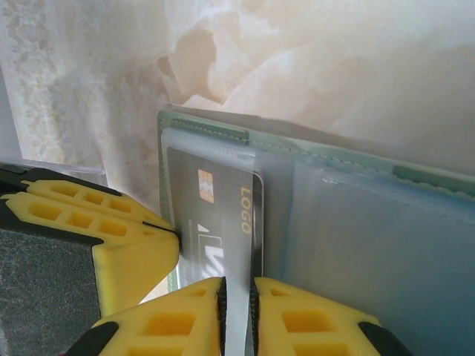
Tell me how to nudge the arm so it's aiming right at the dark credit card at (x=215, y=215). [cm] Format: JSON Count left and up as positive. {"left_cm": 0.9, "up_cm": 1.5}
